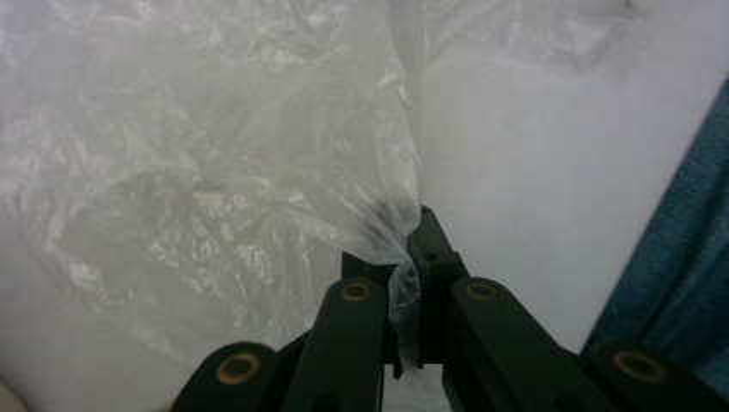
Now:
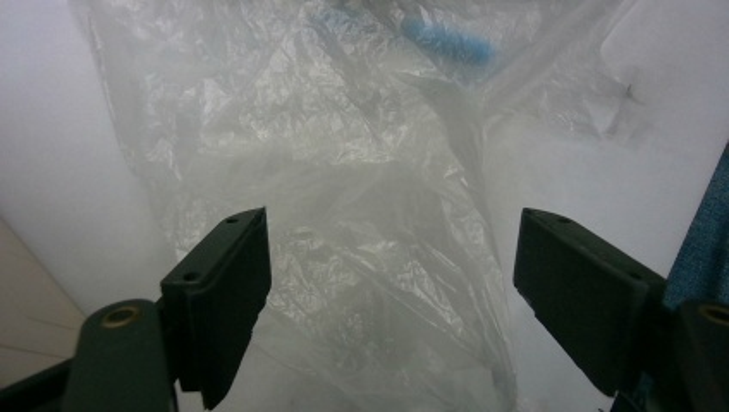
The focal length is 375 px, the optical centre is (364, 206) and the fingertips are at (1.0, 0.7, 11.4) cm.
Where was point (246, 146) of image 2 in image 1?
[119, 24]
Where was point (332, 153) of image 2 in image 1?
[242, 43]
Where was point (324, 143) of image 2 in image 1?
[231, 27]
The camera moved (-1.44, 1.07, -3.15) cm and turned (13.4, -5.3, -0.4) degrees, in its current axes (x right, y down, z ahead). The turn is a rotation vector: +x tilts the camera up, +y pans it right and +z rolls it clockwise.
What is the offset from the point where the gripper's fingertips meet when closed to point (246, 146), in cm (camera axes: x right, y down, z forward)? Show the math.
Match in image 1: (119, 24)
Lens distortion: small
With the camera's turn undone = (119, 24) rotated by (-13.4, 5.3, 0.4) degrees = (183, 128)
Parallax in x = 183 - 246 = -63 px
Pixels from centre = 183 - 364 = -181 px
Depth = (focal length * move right - pixels from centre * move ahead) / parallax = (375 * (-1.44) - (-181) * (-3.15)) / (-63) = (-540 - 570.15) / (-63) = -1110.15 / (-63) = 17.6 cm
Right of the camera = (x - centre x) * depth / focal length = (246 - 364) * 17.6 / 375 = -5.5 cm
Down from the camera = (y - centre y) * depth / focal length = (146 - 206) * 17.6 / 375 = -2.8 cm
Offset = (right, down, depth) - fingertips = (-5.5, -2.8, 17.6) - (1.0, 0.7, 11.4) = (-6.5, -3.5, 6.2) cm
Between the fingers? no
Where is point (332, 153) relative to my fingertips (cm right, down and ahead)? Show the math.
Match in image 1: (242, 43)
Lens distortion: small
With the camera's turn undone = (242, 43) rotated by (-13.4, 5.3, 0.4) degrees = (287, 141)
Parallax in x = 287 - 332 = -45 px
Pixels from centre = 287 - 364 = -77 px
Depth = (focal length * move right - pixels from centre * move ahead) / parallax = (375 * (-1.44) - (-77) * (-3.15)) / (-45) = (-540 - 242.55) / (-45) = -782.55 / (-45) = 17.4 cm
Right of the camera = (x - centre x) * depth / focal length = (332 - 364) * 17.4 / 375 = -1.5 cm
Down from the camera = (y - centre y) * depth / focal length = (153 - 206) * 17.4 / 375 = -2.5 cm
Offset = (right, down, depth) - fingertips = (-1.5, -2.5, 17.4) - (1.0, 0.7, 11.4) = (-2.5, -3.2, 6.0) cm
Between the fingers? no
